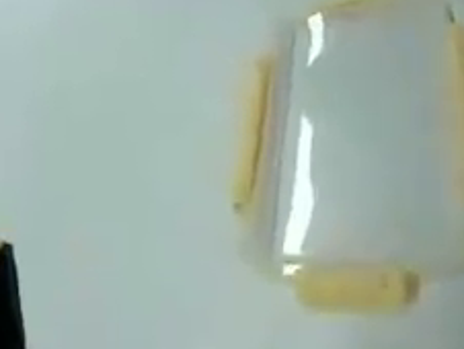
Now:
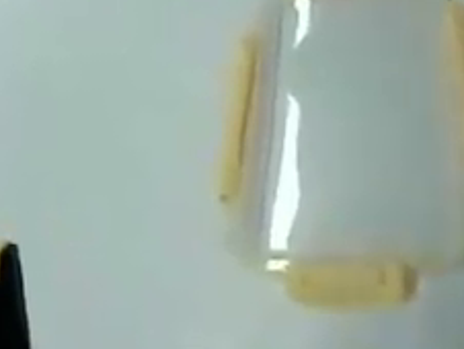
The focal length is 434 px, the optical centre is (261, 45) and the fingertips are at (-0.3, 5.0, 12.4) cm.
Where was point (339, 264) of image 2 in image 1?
[345, 270]
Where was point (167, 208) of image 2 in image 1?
[183, 218]
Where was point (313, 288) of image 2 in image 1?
[320, 292]
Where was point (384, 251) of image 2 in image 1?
[389, 257]
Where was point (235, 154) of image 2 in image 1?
[248, 168]
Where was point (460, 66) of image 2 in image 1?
[461, 87]
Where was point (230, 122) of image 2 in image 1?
[244, 139]
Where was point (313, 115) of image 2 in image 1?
[324, 133]
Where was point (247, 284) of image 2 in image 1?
[257, 289]
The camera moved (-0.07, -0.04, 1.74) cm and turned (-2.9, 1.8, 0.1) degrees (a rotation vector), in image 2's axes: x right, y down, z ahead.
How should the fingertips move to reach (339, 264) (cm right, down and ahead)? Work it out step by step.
Same point in image 1: (345, 270)
Lens distortion: too large to triangulate
Depth by eye ≈ 20.5 cm
Right of the camera ≈ 4.1 cm
Down from the camera ≈ 11.5 cm
Offset = (right, down, depth) - fingertips = (4.1, 11.5, 20.5) - (-0.3, 5.0, 12.4) = (4.4, 6.5, 8.1) cm
Is that point where the fingertips would close? no
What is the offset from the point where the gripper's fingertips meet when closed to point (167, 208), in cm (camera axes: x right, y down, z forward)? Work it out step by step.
Same point in image 1: (183, 218)
Lens distortion: too large to triangulate
Depth by eye ≈ 26.5 cm
Right of the camera ≈ -6.2 cm
Down from the camera ≈ 10.7 cm
Offset = (right, down, depth) - fingertips = (-6.2, 10.7, 26.5) - (-0.3, 5.0, 12.4) = (-5.9, 5.7, 14.1) cm
Is that point where the fingertips would close? no
